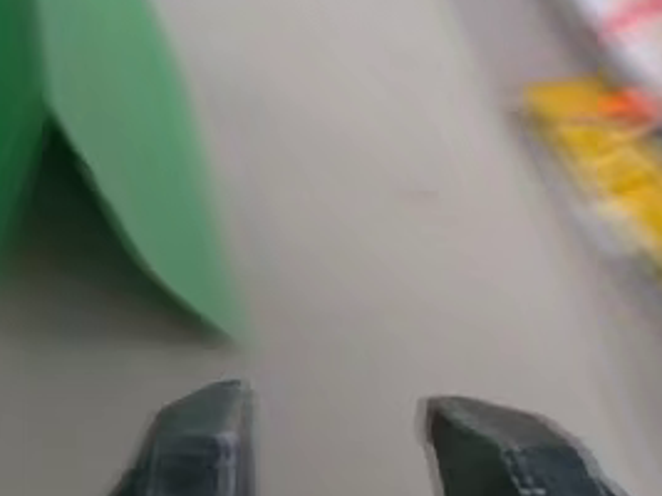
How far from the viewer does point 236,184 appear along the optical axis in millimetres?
210

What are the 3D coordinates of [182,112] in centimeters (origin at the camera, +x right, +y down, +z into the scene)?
(-3.1, -2.8, 20.1)

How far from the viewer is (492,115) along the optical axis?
336 mm

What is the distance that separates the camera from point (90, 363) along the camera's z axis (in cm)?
15.1

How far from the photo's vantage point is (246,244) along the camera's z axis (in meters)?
0.201

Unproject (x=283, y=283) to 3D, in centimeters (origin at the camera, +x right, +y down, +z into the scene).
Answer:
(-1.0, 0.8, 20.2)

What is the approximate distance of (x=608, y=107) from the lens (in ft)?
1.269

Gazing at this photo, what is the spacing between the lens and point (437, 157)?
28.9cm

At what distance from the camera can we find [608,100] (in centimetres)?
39.4

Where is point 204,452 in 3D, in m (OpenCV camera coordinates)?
(-0.010, 0.017, 0.078)

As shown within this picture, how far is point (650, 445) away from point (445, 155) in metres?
0.106

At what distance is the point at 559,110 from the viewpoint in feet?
1.146

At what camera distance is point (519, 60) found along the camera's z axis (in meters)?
0.386
